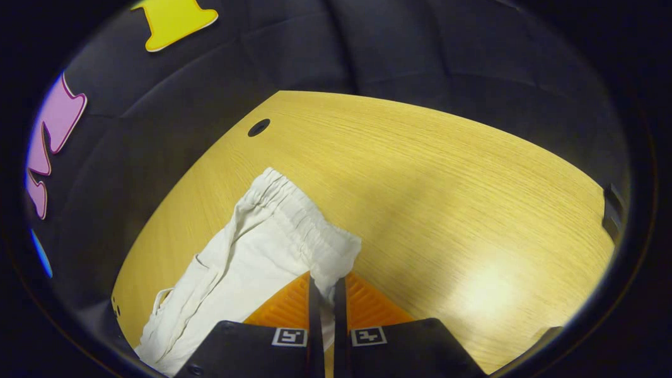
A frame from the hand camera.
Q: Check whether the distance from the camera to the point at (x=186, y=283) is below 300 mm.
a: No
b: Yes
A: b: Yes
Q: What distance separates the point at (x=466, y=202) from the camera?
a: 137 mm
b: 87 mm
A: a: 137 mm
Q: What's the distance to the point at (x=470, y=261) from the camera position?
a: 218 mm
b: 109 mm
A: b: 109 mm
